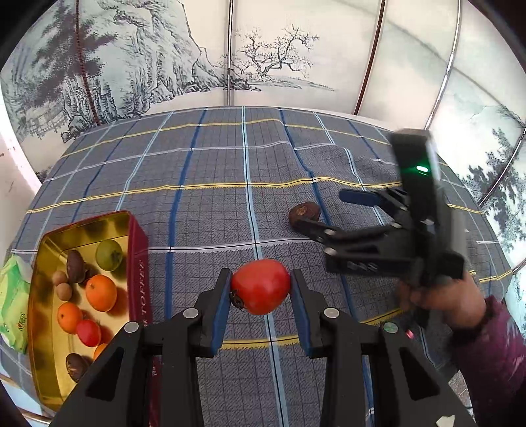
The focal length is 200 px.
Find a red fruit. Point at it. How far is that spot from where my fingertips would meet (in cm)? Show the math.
Where the fingertips would meet: at (261, 276), depth ≈ 13.1 cm
Red fruit: at (260, 286), depth ≈ 9.9 cm
Ahead = object depth − fingertip depth = 9.9 − 13.1 = -3.2 cm
Right of the fingertips ≈ 0.0 cm
Down from the fingertips ≈ -0.3 cm
Distance = √(ahead² + right² + down²) = √((-3.2)² + 0.0² + (-0.3)²) = 3.2 cm
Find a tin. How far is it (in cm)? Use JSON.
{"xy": [136, 263], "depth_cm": 17.6}
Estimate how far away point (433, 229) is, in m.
0.103
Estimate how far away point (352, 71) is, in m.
0.519
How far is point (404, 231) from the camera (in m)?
0.135
